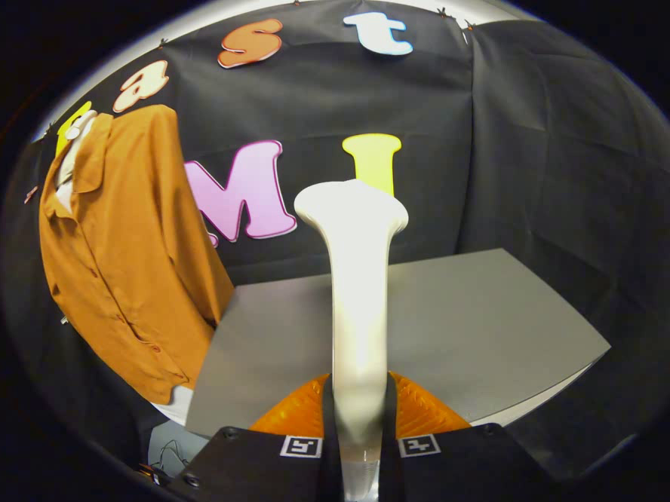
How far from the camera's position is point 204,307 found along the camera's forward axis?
325mm

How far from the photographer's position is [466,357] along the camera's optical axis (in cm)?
22.3

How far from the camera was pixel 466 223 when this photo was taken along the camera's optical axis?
787 millimetres

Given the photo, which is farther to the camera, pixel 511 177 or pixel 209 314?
pixel 511 177

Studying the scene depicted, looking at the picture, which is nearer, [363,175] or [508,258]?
[508,258]

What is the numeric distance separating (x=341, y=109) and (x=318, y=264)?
55.0cm

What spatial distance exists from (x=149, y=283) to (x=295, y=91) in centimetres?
62.9

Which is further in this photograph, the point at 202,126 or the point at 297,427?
the point at 202,126

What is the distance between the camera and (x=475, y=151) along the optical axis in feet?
2.129

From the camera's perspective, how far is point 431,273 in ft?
1.277

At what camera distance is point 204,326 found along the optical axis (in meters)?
0.311

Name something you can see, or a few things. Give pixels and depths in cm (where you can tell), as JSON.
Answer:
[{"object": "flat table", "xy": [477, 327], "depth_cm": 26.0}, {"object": "dark cloth wall", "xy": [552, 176], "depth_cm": 45.0}, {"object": "garment steamer", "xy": [356, 289]}, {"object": "orange-brown shirt", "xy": [130, 259]}]

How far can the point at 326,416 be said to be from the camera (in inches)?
3.24

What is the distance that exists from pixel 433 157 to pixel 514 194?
0.286 m

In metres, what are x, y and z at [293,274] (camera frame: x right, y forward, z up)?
(-0.137, 0.804, -0.088)

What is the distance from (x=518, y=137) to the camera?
19.75 inches

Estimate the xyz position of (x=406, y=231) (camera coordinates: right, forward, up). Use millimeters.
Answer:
(230, 779, 74)

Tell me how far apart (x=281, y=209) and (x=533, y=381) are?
0.714m
